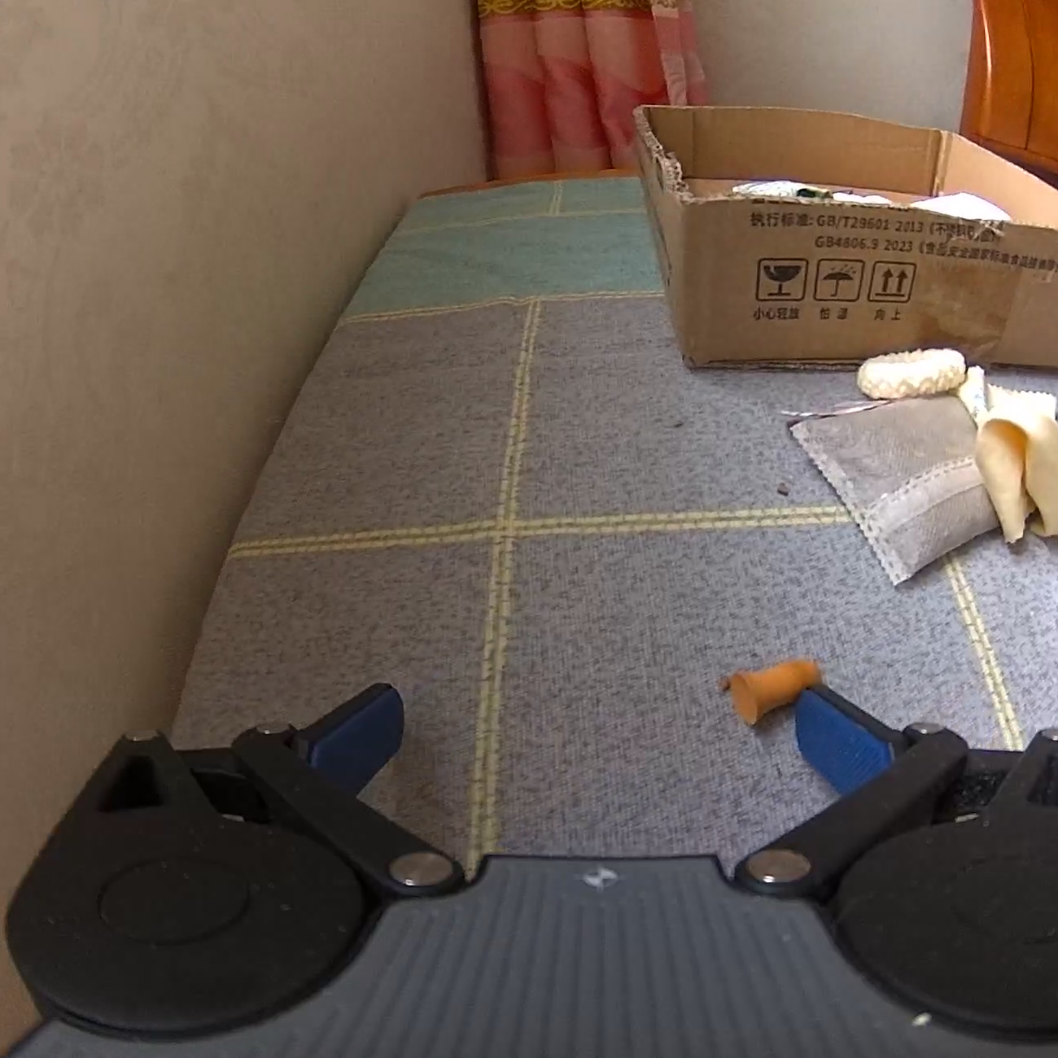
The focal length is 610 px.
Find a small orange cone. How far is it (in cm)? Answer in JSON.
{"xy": [770, 688], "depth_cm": 14.5}
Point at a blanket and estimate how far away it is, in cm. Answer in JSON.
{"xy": [526, 505], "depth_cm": 20.4}
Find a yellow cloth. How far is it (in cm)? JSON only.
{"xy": [1026, 469], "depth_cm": 15.5}
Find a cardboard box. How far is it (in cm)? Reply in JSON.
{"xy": [892, 277], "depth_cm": 20.5}
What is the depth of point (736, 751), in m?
0.15
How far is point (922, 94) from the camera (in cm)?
89.0
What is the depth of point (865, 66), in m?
0.86
